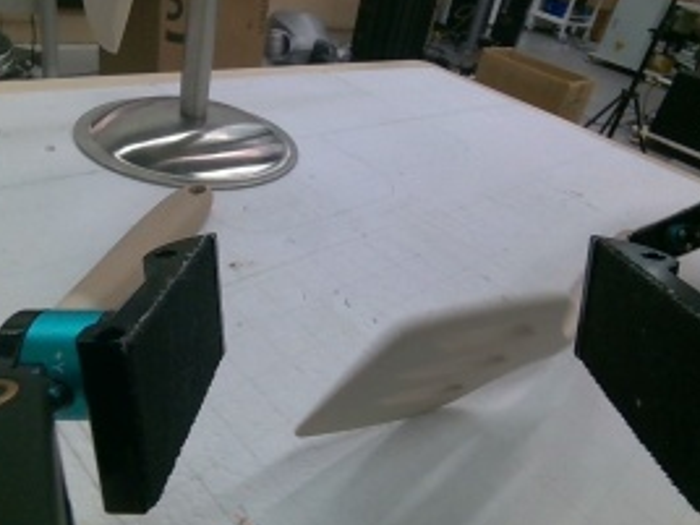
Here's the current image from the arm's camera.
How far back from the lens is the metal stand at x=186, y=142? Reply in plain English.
37cm.

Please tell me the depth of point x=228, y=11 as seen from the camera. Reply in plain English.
I'd estimate 179cm.

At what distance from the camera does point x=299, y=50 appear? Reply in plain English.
Estimated at 244cm.

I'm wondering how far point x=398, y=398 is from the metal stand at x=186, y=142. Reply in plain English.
I'd say 24cm.

